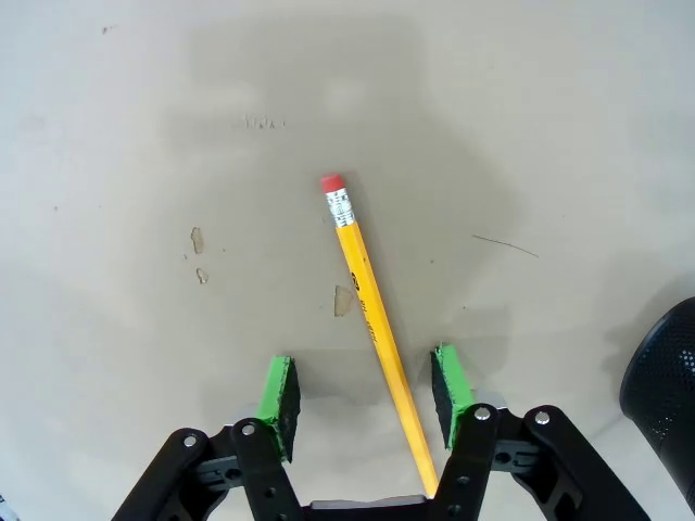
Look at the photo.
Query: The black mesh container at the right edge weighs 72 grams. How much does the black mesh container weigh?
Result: 72 grams
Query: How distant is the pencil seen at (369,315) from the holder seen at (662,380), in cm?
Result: 13.8
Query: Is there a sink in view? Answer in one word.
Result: No
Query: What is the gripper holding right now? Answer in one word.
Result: Nothing
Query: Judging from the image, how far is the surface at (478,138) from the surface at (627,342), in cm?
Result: 11.9
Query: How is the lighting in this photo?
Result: Bright, with soft shadows
